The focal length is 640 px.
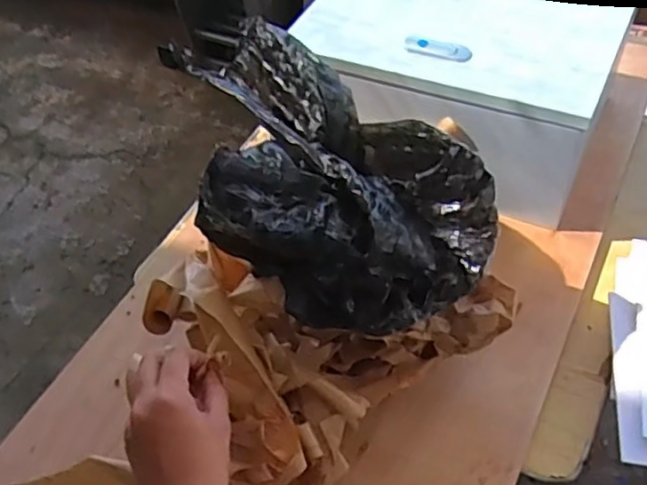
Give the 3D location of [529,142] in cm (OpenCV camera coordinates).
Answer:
(24.6, -12.0, 76.7)

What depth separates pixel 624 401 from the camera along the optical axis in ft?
2.132

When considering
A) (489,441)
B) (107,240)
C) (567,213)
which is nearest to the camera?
(489,441)

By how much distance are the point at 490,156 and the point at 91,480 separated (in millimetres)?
579

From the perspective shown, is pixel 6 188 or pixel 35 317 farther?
pixel 6 188

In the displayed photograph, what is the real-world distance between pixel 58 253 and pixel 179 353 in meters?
1.706

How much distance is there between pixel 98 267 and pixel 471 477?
1544mm

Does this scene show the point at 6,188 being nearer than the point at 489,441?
No

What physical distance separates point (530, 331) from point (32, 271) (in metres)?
1.678

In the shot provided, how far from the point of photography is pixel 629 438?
0.631 meters

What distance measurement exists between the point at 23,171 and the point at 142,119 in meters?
0.454

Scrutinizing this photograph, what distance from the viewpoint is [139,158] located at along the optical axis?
2.224m

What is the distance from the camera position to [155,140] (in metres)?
2.266

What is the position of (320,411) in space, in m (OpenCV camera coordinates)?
(-0.003, 0.166, 0.629)

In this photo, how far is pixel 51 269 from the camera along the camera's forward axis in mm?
1986

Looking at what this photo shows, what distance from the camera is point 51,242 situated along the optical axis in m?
2.032

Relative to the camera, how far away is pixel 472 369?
0.745m

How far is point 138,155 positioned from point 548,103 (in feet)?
5.818

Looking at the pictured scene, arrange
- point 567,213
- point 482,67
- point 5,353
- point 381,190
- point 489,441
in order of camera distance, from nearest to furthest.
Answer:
point 381,190 < point 489,441 < point 482,67 < point 567,213 < point 5,353

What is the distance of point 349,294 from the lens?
58.1 centimetres

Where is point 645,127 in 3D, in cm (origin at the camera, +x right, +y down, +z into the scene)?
(49.5, -17.7, 98.6)

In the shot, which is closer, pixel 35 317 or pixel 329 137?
pixel 329 137

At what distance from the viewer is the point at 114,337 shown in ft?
2.584
